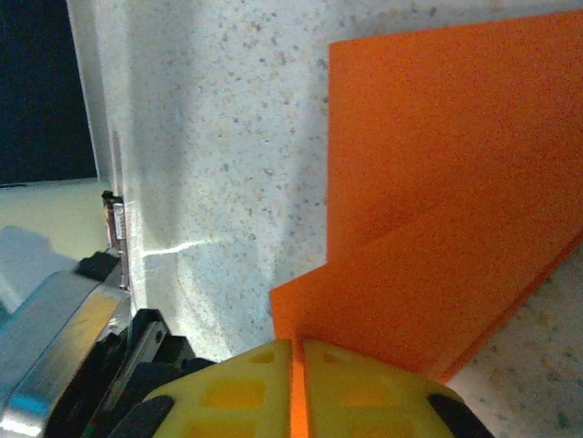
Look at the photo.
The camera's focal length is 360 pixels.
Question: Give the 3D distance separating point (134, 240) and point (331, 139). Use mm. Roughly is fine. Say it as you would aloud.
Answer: three hundred eighty-three millimetres

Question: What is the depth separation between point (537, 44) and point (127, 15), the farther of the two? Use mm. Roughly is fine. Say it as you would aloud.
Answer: two hundred twenty-five millimetres

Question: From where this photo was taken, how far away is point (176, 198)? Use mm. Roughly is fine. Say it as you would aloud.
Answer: two hundred sixty-one millimetres

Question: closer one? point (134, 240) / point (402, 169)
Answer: point (402, 169)

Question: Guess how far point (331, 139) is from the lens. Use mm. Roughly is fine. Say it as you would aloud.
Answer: one hundred ten millimetres

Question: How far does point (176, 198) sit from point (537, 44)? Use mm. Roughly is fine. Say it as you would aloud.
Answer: two hundred thirty-seven millimetres

